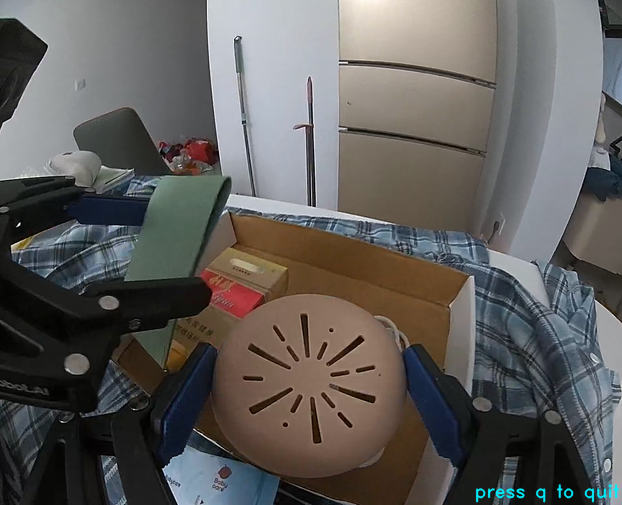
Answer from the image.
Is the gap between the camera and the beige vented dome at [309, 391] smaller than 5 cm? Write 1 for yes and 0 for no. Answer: 0
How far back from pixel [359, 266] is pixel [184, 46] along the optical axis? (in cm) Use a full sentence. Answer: The depth of pixel [184, 46] exceeds that of pixel [359, 266] by 206.3 cm.
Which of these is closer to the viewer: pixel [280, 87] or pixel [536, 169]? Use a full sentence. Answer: Checking pixel [280, 87] against pixel [536, 169], the one with less depth is pixel [536, 169].
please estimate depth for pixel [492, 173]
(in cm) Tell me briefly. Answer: The picture puts pixel [492, 173] at a depth of 122.3 cm.
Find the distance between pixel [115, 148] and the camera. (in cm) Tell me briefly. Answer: The distance from the camera to pixel [115, 148] is 74.2 cm.
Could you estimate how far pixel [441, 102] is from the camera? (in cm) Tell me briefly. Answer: Looking through the camera, pixel [441, 102] is about 73.6 cm away.
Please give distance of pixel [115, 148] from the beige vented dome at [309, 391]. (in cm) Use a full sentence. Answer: The beige vented dome at [309, 391] lies at a distance from pixel [115, 148] of about 102.2 cm.
